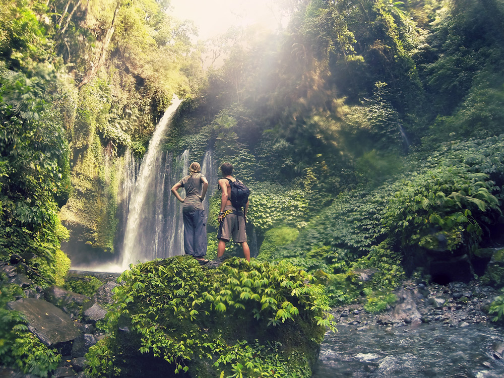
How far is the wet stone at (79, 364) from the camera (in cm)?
530.5
